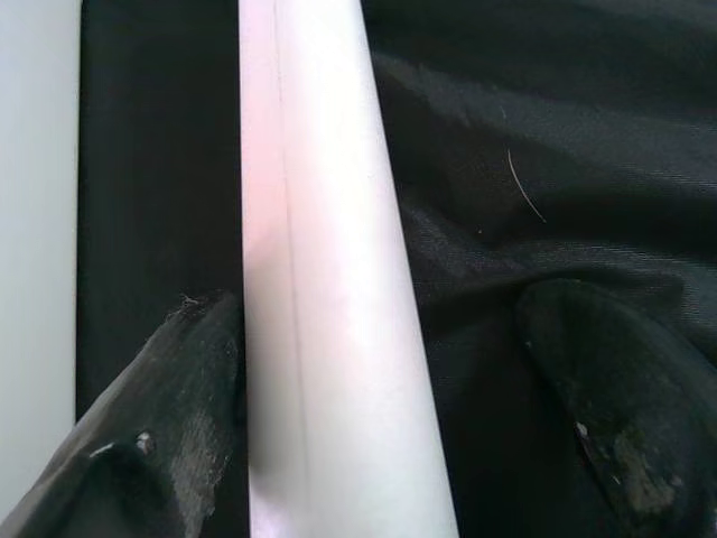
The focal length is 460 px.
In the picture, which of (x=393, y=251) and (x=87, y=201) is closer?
(x=393, y=251)

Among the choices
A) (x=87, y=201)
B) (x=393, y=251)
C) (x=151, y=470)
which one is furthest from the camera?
(x=87, y=201)

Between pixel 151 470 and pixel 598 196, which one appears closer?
pixel 151 470

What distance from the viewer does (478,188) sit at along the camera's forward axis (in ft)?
0.347

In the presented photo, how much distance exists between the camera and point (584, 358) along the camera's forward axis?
79 mm

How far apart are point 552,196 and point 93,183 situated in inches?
4.89

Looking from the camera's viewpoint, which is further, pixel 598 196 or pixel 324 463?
pixel 598 196

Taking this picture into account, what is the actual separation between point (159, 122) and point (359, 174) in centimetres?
7.4

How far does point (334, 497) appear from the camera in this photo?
0.068 meters

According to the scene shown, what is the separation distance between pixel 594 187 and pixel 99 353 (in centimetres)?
12.5

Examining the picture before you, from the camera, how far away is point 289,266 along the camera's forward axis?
0.269 ft

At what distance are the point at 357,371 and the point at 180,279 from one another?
0.204ft

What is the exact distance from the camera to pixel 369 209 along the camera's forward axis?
0.087m

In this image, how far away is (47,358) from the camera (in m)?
0.111

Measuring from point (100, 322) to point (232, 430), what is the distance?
0.061 meters

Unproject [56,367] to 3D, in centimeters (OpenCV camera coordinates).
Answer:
(-7.5, 2.6, 11.1)

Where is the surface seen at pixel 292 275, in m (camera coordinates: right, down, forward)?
(-0.012, 0.002, 0.081)

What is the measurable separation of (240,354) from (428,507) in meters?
0.041

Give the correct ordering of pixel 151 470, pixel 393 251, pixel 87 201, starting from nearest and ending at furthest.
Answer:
1. pixel 151 470
2. pixel 393 251
3. pixel 87 201

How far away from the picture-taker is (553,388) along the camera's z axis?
0.287 ft

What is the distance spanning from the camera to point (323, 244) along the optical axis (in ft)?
0.269

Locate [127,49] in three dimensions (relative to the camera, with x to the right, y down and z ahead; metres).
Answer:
(-0.072, -0.066, 0.141)

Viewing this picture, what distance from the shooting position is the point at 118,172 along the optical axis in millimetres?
130
